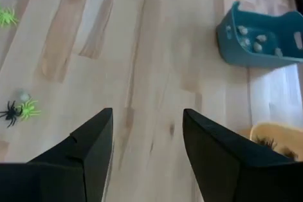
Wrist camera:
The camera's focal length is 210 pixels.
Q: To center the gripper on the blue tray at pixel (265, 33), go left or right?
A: right
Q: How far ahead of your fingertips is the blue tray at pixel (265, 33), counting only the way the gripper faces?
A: 32.8 cm
